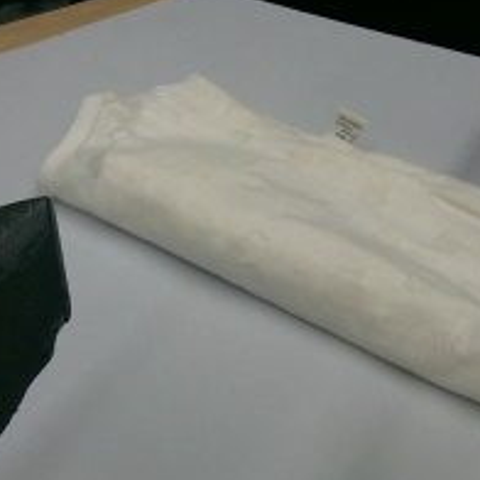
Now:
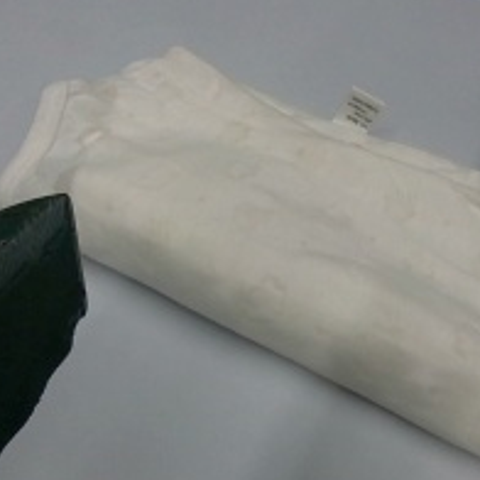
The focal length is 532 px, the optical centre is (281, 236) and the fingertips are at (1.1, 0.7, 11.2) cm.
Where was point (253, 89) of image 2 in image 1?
[257, 110]
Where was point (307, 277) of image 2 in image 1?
[287, 232]
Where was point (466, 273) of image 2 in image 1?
[427, 246]
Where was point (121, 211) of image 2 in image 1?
[140, 182]
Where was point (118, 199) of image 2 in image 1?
[138, 173]
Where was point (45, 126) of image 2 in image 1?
[83, 123]
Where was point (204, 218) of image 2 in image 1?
[206, 188]
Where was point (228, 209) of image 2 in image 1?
[227, 184]
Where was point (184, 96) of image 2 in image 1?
[198, 111]
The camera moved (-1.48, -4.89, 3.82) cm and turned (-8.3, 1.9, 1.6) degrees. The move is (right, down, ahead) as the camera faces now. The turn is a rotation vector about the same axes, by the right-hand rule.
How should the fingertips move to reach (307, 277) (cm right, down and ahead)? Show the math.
Same point in image 1: (287, 232)
Lens distortion: small
Corrected for the turn = (287, 232) rotated by (8.3, -1.9, -1.6) degrees = (268, 154)
Disparity in y = 154 - 277 = -123 px
Pixels from centre = 154 - 236 = -82 px
Depth = (focal length · move down - pixels from centre · move ahead) / disparity = (532 · (-4.89) - (-82) · 3.82) / (-123) = (-2601.48 - (-313.24)) / (-123) = -2288.24 / (-123) = 18.6 cm
Right of the camera = (x - centre x) · depth / focal length = (307 - 281) · 18.6 / 532 = 0.9 cm
Down from the camera = (y - centre y) · depth / focal length = (277 - 236) · 18.6 / 532 = 1.4 cm
Offset = (right, down, depth) - fingertips = (0.9, 1.4, 18.6) - (1.1, 0.7, 11.2) = (-0.2, 0.7, 7.4) cm
If I closed now, would that point be between the fingertips? no
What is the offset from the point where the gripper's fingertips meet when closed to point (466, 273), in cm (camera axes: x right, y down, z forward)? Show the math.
Same point in image 1: (427, 246)
Lens distortion: small
Corrected for the turn = (427, 246) rotated by (8.3, -1.9, -1.6) degrees = (408, 165)
Disparity in y = 165 - 273 = -108 px
Pixels from centre = 165 - 236 = -71 px
Depth = (focal length · move down - pixels from centre · move ahead) / disparity = (532 · (-4.89) - (-71) · 3.82) / (-108) = (-2601.48 - (-271.22)) / (-108) = -2330.26 / (-108) = 21.6 cm
Right of the camera = (x - centre x) · depth / focal length = (466 - 281) · 21.6 / 532 = 7.5 cm
Down from the camera = (y - centre y) · depth / focal length = (273 - 236) · 21.6 / 532 = 1.5 cm
Offset = (right, down, depth) - fingertips = (7.5, 1.5, 21.6) - (1.1, 0.7, 11.2) = (6.4, 0.8, 10.4) cm
If I closed now, would that point be between the fingertips? no
